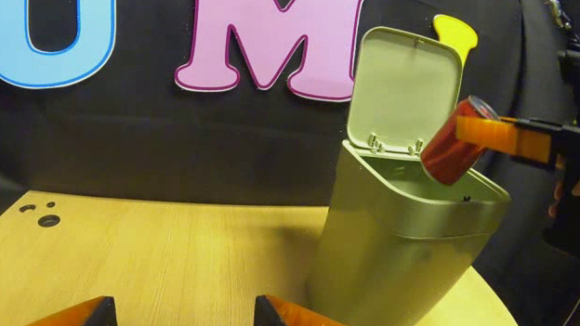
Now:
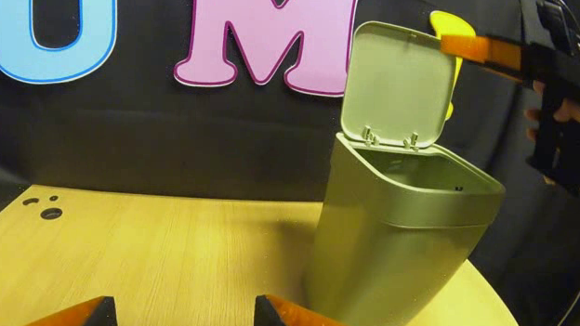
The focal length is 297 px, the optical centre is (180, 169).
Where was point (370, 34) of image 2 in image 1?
[377, 40]
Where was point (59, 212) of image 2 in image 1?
[57, 219]
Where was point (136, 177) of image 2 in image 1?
[135, 184]
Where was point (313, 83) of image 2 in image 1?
[317, 88]
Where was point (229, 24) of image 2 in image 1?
[231, 27]
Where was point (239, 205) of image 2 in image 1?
[240, 211]
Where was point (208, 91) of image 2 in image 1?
[210, 96]
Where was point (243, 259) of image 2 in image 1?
[245, 265]
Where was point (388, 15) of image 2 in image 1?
[393, 19]
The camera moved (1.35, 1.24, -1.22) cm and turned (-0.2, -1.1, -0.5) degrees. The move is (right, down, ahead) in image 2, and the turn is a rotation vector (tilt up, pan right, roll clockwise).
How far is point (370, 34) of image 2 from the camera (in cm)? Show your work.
In image 1: (377, 40)
Lens distortion: too large to triangulate
Depth: about 30.4 cm
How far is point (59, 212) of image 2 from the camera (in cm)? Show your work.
In image 1: (57, 219)
Lens distortion: too large to triangulate
Depth: about 65.0 cm
